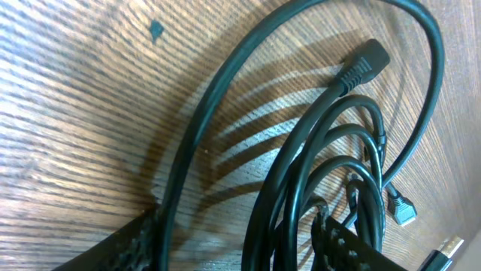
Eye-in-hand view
[INFO] the small plug at (401,209) distance (gripper tips) (inches): 7.3
